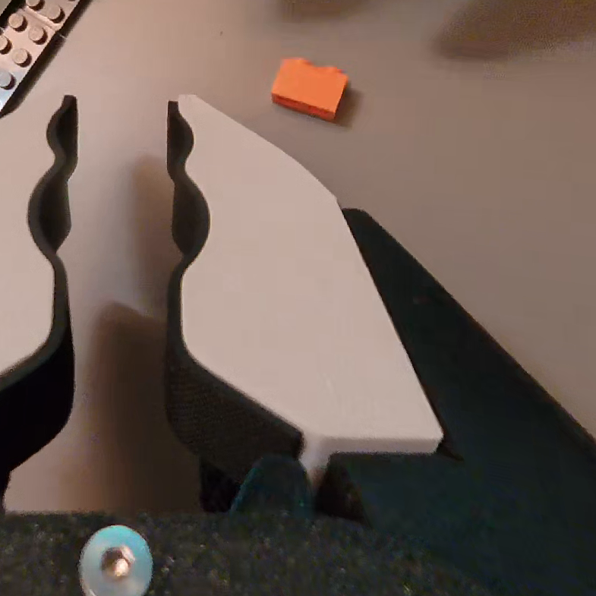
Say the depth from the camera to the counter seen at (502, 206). around 158 millimeters
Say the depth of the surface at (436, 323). around 86 millimeters
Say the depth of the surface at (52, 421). around 76 millimeters
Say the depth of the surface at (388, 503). around 68 millimeters
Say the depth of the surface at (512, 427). around 78 millimeters
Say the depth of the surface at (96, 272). around 156 millimeters
